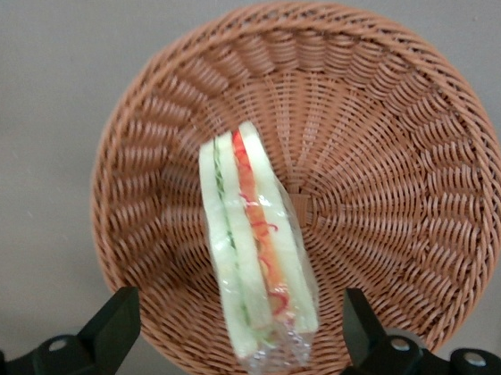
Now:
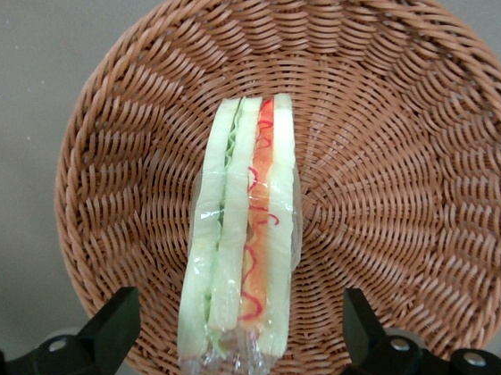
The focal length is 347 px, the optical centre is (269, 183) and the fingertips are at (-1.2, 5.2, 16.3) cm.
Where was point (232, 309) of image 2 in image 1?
[265, 309]
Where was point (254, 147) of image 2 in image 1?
[238, 176]
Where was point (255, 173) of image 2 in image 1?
[246, 197]
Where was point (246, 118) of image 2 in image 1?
[223, 154]
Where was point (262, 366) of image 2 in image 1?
[302, 342]
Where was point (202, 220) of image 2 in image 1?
[218, 251]
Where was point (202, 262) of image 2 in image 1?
[229, 282]
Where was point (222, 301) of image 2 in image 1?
[255, 306]
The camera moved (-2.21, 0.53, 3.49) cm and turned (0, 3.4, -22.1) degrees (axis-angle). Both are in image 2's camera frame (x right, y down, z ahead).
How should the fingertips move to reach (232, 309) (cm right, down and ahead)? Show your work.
Match in image 1: (265, 309)
Lens distortion: small
Corrected for the turn = (265, 309) rotated by (0, -3.4, 22.1) degrees = (197, 295)
Shift in x = 197 − 232 = -35 px
Pixels from centre = 197 − 269 = -72 px
Depth = (focal length × move right − pixels from centre × move ahead) / shift = (347 × (-2.21) − (-72) × 3.49) / (-35) = (-766.87 − (-251.28)) / (-35) = -515.59 / (-35) = 14.7 cm
Right of the camera = (x − centre x) × depth / focal length = (232 − 269) × 14.7 / 347 = -1.6 cm
Down from the camera = (y − centre y) × depth / focal length = (309 − 183) × 14.7 / 347 = 5.3 cm
Offset = (right, down, depth) − fingertips = (-1.6, 5.3, 14.7) − (-1.2, 5.2, 16.3) = (-0.4, 0.1, -1.6) cm
Would closing now pinch that exact spot? yes
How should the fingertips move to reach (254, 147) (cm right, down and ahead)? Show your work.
Match in image 1: (238, 176)
Lens distortion: small
Corrected for the turn = (238, 176) rotated by (0, -3.4, 22.1) degrees = (223, 161)
Shift in x = 223 − 254 = -31 px
Pixels from centre = 223 − 269 = -46 px
Depth = (focal length × move right − pixels from centre × move ahead) / shift = (347 × (-2.21) − (-46) × 3.49) / (-31) = (-766.87 − (-160.54)) / (-31) = -606.33 / (-31) = 19.6 cm
Right of the camera = (x − centre x) × depth / focal length = (254 − 269) × 19.6 / 347 = -0.8 cm
Down from the camera = (y − centre y) × depth / focal length = (147 − 183) × 19.6 / 347 = -2.0 cm
Offset = (right, down, depth) − fingertips = (-0.8, -2.0, 19.6) − (-1.2, 5.2, 16.3) = (0.4, -7.2, 3.3) cm
Would closing now pinch that exact spot? no
